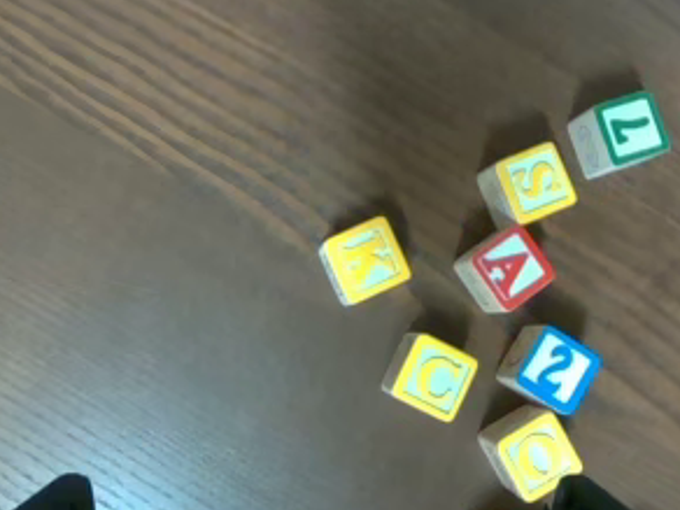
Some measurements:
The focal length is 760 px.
If the photo were cut along a vertical line running between the yellow-faced block at (x=364, y=261) and the yellowish block at (x=525, y=441), which piece would hold the yellowish block at (x=525, y=441), the left or right one?
right
If paint floods the photo upward from the bottom, does the yellow-faced block at (x=364, y=261) stay clear of it longer than the yellowish block at (x=525, y=441)?
yes
Suppose the image is rotated 180 degrees. Which of the yellowish block at (x=525, y=441) or the yellow-faced block at (x=364, y=261) would end up nearer the top edge?
the yellowish block
A lid slides in horizontally and hides the yellowish block at (x=525, y=441) only after hiding the yellow-faced block at (x=364, y=261). From which side of the image does it enter: left or right?
left
